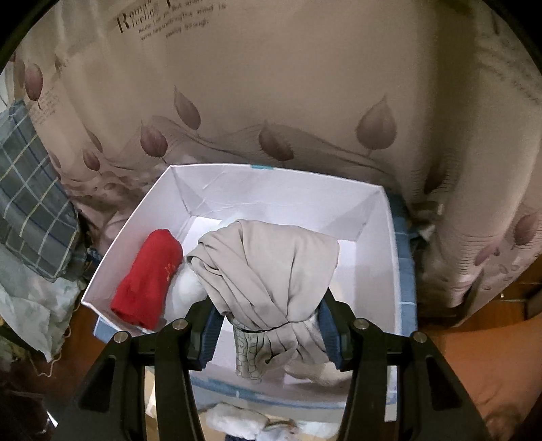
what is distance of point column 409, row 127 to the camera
19.3 centimeters.
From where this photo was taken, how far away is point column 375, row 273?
20.0 centimeters.
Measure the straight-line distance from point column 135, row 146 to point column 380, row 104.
46.3 centimeters.
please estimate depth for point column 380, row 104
18.5 centimeters.
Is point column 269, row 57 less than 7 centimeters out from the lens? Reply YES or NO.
NO.
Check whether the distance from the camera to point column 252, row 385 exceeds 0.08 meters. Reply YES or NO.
YES.
